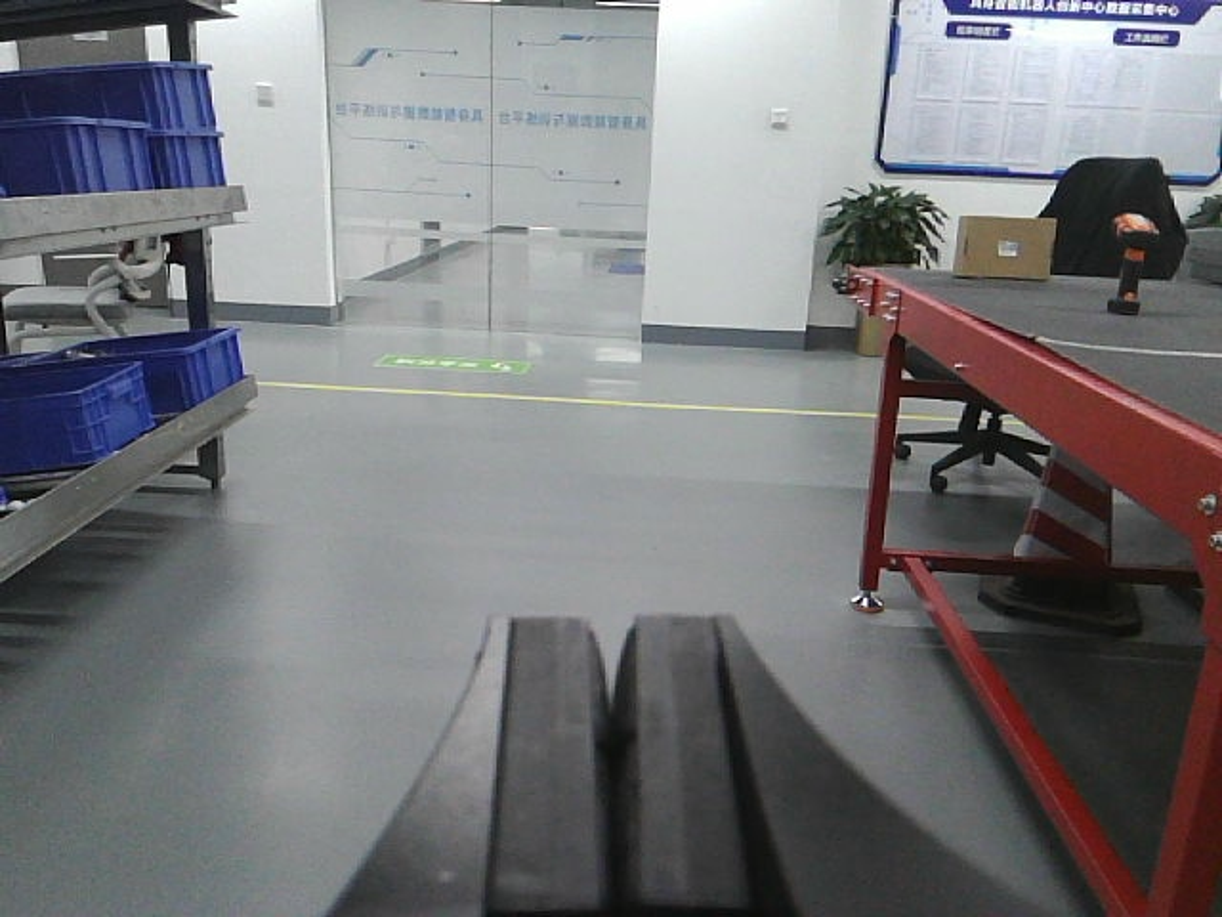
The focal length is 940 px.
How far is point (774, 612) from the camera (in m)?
2.236
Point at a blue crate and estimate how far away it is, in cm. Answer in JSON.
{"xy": [69, 415], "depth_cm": 198.9}
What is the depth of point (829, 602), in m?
2.303
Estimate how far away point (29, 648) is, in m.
1.947
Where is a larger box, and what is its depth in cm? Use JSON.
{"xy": [999, 247], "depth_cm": 234.2}
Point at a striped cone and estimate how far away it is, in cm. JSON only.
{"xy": [1066, 526], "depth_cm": 224.8}
